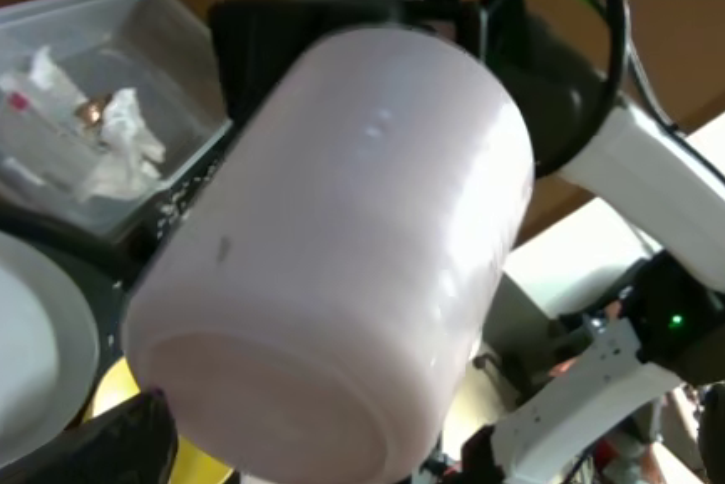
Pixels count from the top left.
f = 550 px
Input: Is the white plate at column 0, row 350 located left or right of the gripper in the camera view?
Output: left
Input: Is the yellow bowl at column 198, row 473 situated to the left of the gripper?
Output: yep
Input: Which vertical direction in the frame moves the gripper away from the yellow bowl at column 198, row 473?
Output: up
